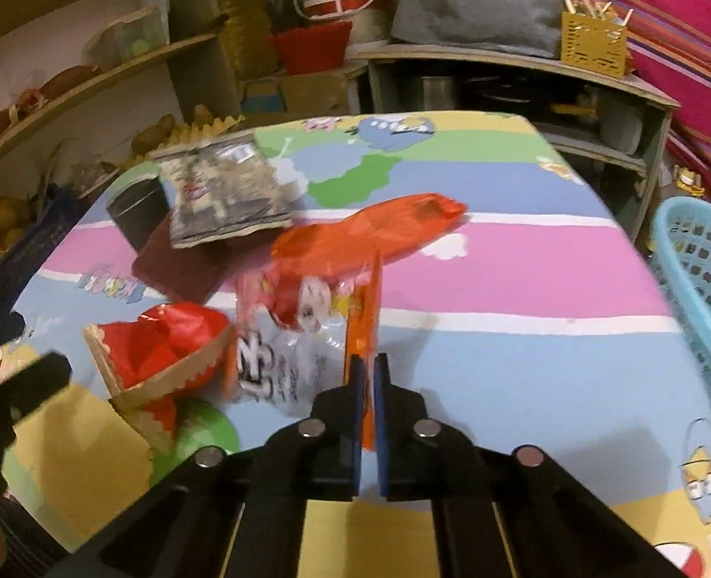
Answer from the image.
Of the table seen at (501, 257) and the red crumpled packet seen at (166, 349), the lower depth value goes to the red crumpled packet.
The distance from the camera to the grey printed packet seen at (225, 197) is 22 cm.
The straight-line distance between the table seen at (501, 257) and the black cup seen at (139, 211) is 28 cm.
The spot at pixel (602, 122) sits 59 cm from the camera.
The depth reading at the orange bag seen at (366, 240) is 24 cm.
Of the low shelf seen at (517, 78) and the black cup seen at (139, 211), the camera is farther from the low shelf.
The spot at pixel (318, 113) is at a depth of 70 cm.
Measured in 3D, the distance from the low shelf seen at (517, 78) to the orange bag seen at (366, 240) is 77 cm.
